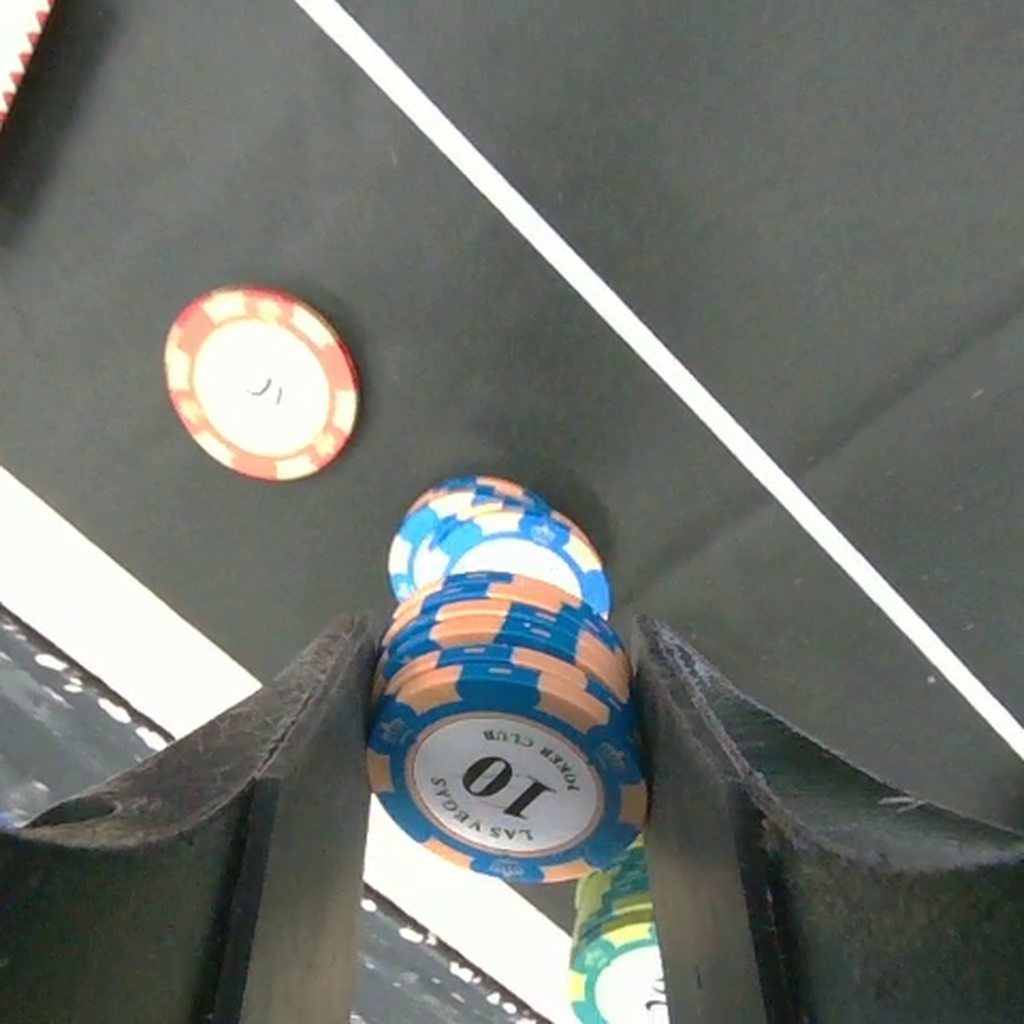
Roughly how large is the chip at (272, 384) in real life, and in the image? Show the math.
Physical size ≈ 4.0 cm
Edge pixels: (169, 384), (357, 384)
Size in the image = 357 - 169 = 188 px
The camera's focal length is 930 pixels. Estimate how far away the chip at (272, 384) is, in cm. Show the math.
Depth = focal length * physical size / size in the image = 930 * 4.0 / 188 = 19.8 cm
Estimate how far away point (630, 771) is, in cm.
12.4
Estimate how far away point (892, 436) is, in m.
0.188
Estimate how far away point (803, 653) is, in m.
0.212
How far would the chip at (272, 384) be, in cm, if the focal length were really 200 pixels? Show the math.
Depth = focal length * physical size / size in the image = 200 * 4.0 / 188 = 4.3 cm
